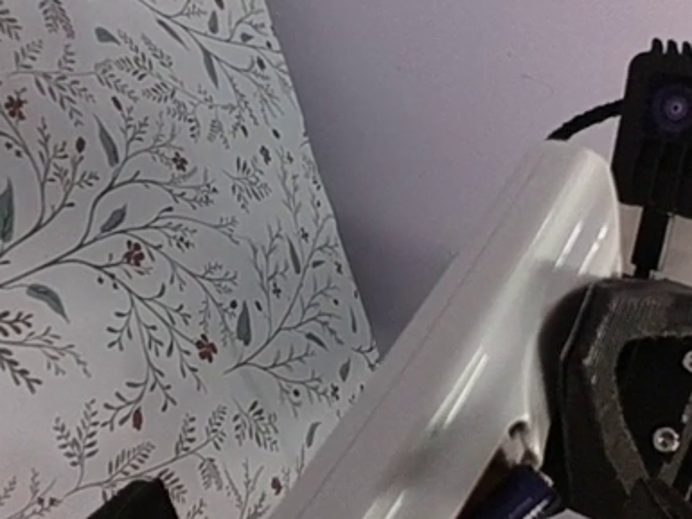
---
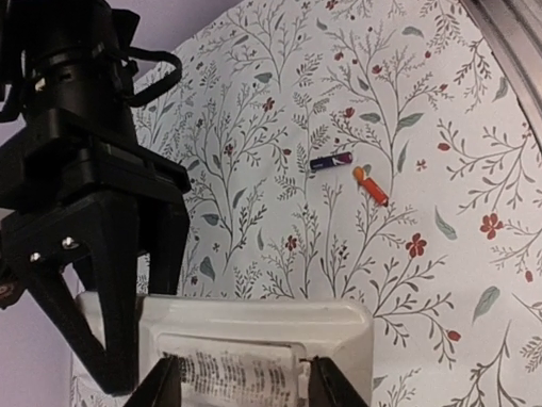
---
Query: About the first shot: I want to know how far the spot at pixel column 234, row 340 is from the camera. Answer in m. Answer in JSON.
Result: {"estimate_m": 0.403}
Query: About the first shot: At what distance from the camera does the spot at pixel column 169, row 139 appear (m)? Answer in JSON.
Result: {"estimate_m": 0.400}
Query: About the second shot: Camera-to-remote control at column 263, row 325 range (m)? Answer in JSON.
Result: {"estimate_m": 0.118}
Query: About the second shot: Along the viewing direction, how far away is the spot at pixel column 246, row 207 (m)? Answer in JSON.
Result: {"estimate_m": 0.402}
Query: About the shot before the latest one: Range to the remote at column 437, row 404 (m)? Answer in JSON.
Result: {"estimate_m": 0.084}
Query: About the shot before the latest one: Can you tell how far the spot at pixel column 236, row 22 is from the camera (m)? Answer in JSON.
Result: {"estimate_m": 0.538}
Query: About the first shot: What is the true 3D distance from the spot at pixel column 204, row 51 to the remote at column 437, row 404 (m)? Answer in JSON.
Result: {"estimate_m": 0.449}
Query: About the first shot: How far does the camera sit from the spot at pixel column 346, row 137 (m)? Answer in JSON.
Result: {"estimate_m": 0.669}
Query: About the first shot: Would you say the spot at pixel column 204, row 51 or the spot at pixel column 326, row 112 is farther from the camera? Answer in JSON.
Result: {"estimate": "spot at pixel column 326, row 112"}
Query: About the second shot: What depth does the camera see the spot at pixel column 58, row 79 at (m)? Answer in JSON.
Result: {"estimate_m": 0.141}
